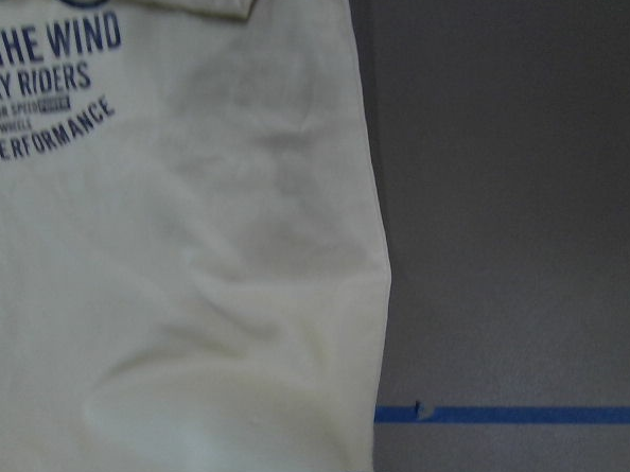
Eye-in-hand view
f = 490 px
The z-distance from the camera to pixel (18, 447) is 29.9 cm.
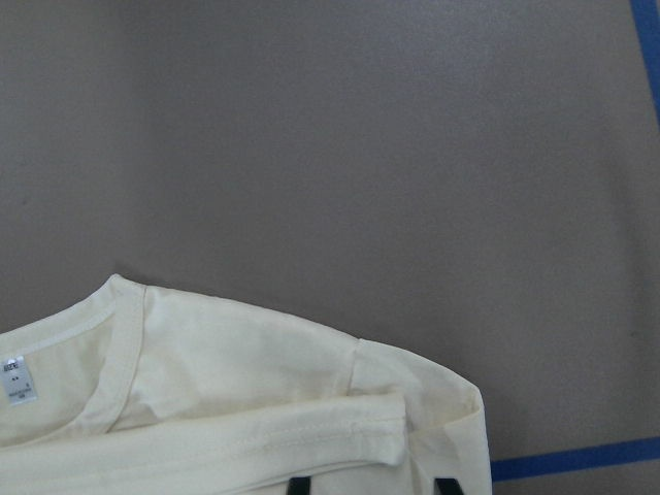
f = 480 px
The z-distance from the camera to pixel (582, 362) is 21.7 cm.
